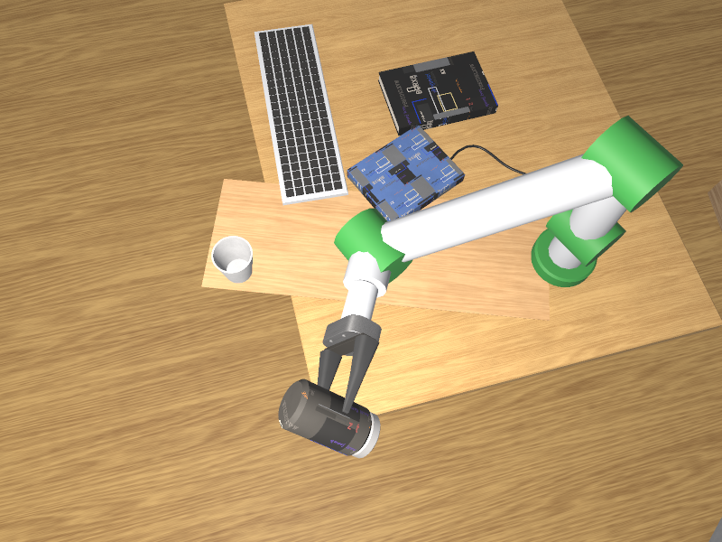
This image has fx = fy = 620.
The cup @ (234, 258) and the point at (436, 150) sit about 1.5 feet from each other.
Between the point at (26, 501) and the keyboard @ (300, 116), the object deeper in the scene is the point at (26, 501).
Depth-wise, of the cup @ (234, 258) and the jar @ (328, 419), the nearer is the jar.
